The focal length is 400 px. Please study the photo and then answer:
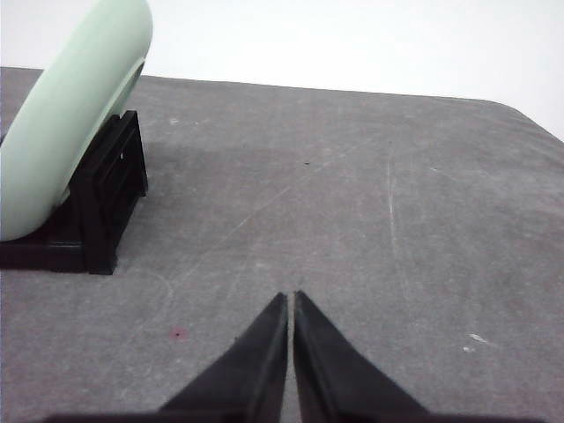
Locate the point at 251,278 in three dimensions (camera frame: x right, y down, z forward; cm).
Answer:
(-2.8, 5.1, 29.4)

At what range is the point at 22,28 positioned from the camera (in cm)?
63.0

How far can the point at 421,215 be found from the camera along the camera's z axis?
1.265 ft

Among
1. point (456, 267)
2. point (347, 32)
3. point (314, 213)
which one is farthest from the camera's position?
point (347, 32)

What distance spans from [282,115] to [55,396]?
0.448m

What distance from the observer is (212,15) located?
62.7 centimetres

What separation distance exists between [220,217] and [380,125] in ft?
1.050

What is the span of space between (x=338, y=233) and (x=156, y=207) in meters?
0.165

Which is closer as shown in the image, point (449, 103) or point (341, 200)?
point (341, 200)

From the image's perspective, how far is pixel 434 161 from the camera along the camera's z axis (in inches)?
19.26

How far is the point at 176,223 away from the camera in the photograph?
343mm

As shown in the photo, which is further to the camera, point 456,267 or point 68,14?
point 68,14

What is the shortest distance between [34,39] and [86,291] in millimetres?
564

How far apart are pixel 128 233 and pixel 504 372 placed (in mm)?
287

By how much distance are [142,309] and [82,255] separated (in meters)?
0.059

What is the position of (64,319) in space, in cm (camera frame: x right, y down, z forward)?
(-14.1, 6.8, 25.0)

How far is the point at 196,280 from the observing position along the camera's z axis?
28.8cm

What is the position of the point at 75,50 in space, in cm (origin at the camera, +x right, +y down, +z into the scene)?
(-10.6, -7.9, 19.9)

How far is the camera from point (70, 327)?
0.246m

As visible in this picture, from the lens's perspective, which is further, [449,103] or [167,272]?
[449,103]

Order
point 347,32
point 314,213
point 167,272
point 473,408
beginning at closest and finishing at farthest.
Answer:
point 473,408
point 167,272
point 314,213
point 347,32

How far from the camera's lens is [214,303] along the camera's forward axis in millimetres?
272

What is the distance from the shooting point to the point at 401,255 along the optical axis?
1.088 ft
